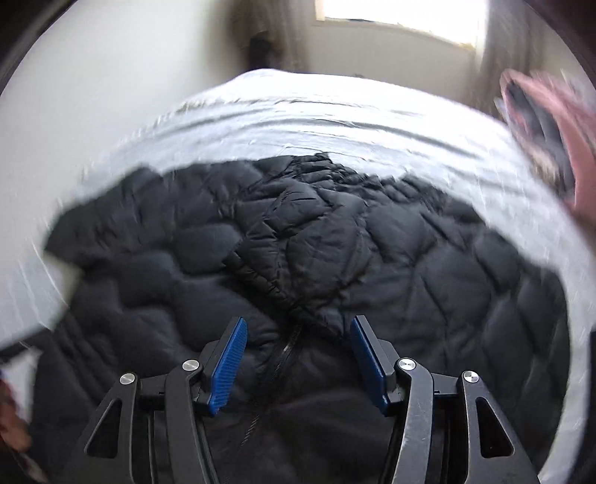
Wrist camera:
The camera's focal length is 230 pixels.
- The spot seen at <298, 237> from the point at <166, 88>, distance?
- Approximately 172.3 centimetres.
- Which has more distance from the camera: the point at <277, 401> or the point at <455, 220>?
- The point at <455, 220>.
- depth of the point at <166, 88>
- Approximately 103.6 centimetres.
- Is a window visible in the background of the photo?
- Yes, at the top.
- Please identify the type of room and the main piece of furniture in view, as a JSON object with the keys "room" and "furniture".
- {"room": "bedroom", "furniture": "bed"}
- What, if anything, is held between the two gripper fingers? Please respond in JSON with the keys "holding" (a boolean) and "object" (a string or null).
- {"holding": false, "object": null}
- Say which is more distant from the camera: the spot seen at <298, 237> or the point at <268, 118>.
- The point at <268, 118>.
